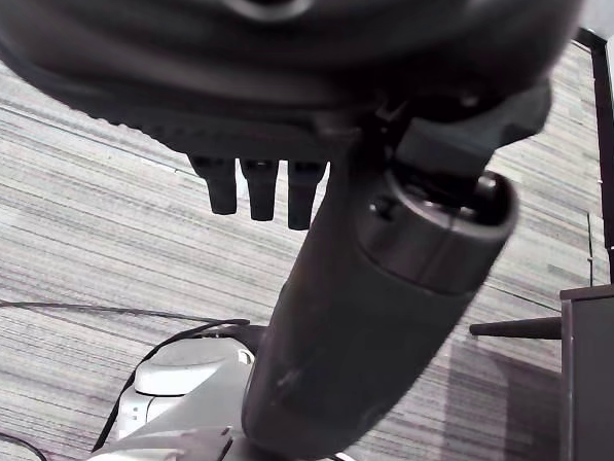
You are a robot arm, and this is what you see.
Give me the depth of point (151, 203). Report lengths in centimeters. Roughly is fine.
65 cm
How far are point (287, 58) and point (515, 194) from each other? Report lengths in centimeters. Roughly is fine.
6 cm
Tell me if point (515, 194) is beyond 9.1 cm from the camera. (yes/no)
No
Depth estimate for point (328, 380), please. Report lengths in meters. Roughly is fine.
0.09 m
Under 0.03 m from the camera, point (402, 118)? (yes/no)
No
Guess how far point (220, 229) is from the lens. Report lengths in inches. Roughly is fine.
26 in
